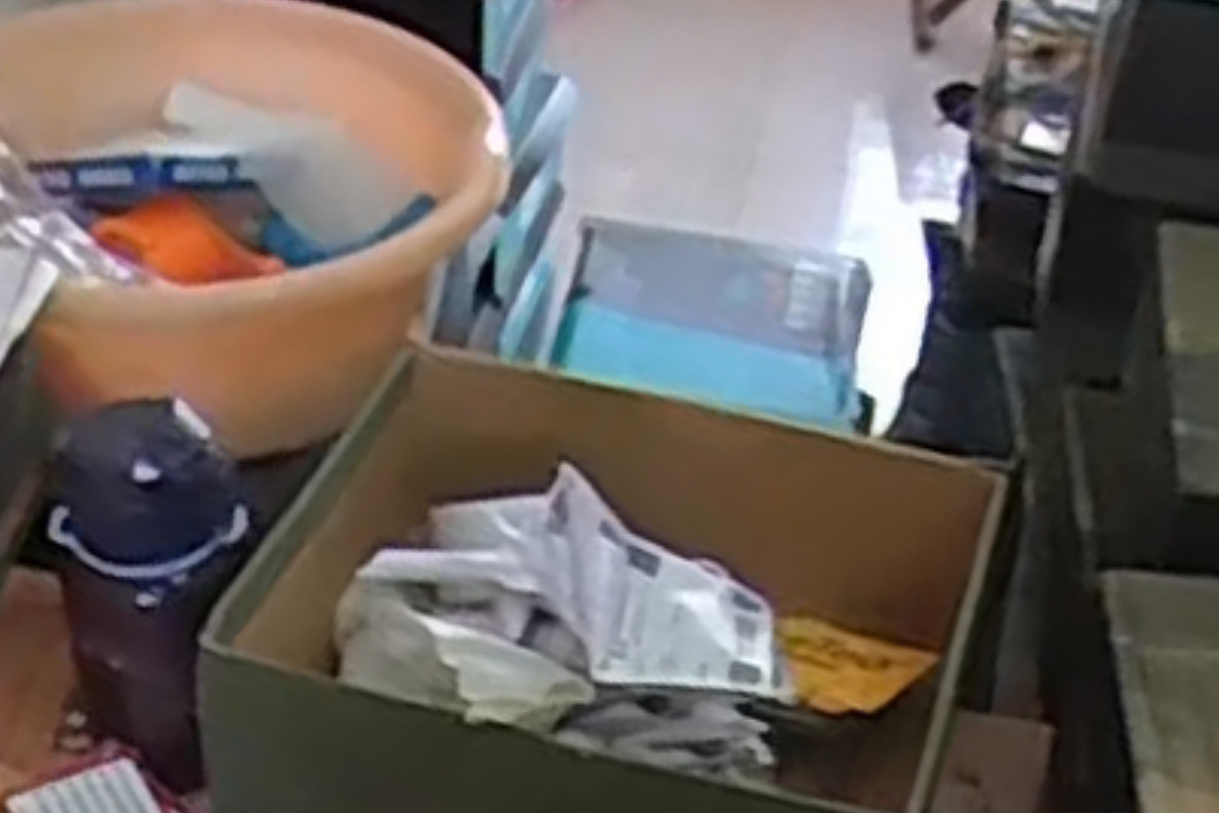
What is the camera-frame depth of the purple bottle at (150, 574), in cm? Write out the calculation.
Opposite edges: (175, 401), (129, 757)
Physical size across the view: about 16.5 cm
Size in the image = sqrt((175 - 129)^2 + (757 - 401)^2) = 359 px
Focal length: about 1920 px
Depth = focal length * physical size / size in the image = 1920 * 16.5 / 359 = 88.2 cm
